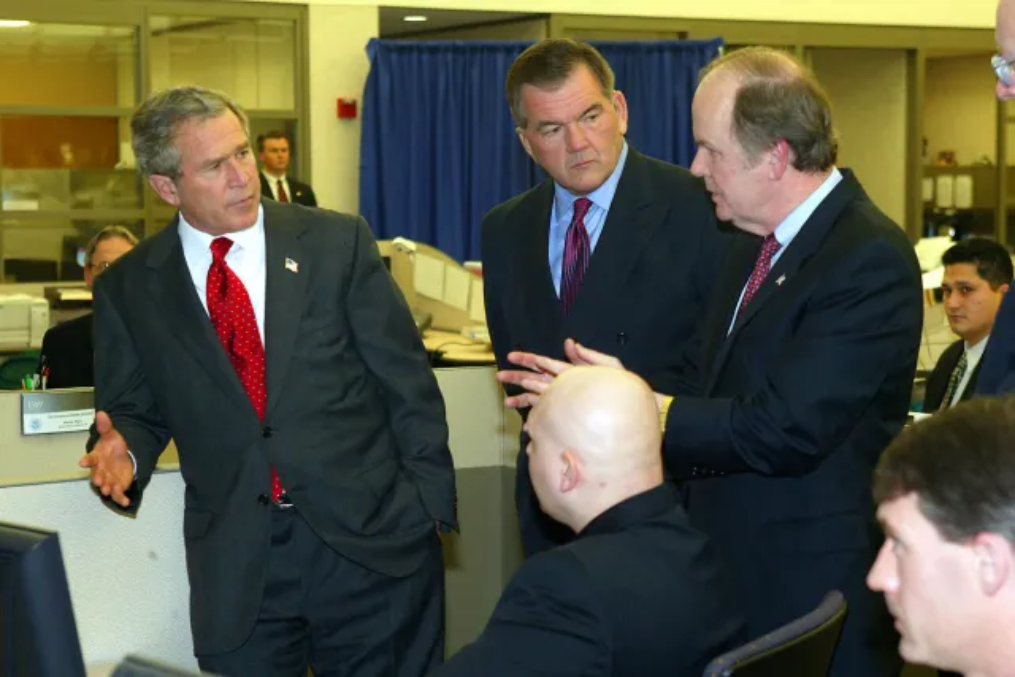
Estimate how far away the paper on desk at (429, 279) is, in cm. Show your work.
Opposite edges: (429, 255), (429, 298)
Physical size ≈ 22.7 cm
Size in the image = 298 − 255 = 43 px
Focal length ≈ 1500 px
Depth = focal length × physical size ÷ size in the image = 1500 × 22.7 ÷ 43 = 791.9 cm
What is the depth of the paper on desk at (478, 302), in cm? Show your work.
Opposite edges: (476, 277), (477, 323)
Physical size ≈ 24.5 cm
Size in the image = √((477 − 476)² + (323 − 277)²) = 46 px
Depth = focal length × physical size ÷ size in the image = 1500 × 24.5 ÷ 46 = 798.9 cm
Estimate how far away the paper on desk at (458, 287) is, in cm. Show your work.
Opposite edges: (458, 265), (455, 308)
Physical size ≈ 22.9 cm
Size in the image = √((458 − 455)² + (308 − 265)²) = 43 px
Depth = focal length × physical size ÷ size in the image = 1500 × 22.9 ÷ 43 = 798.8 cm
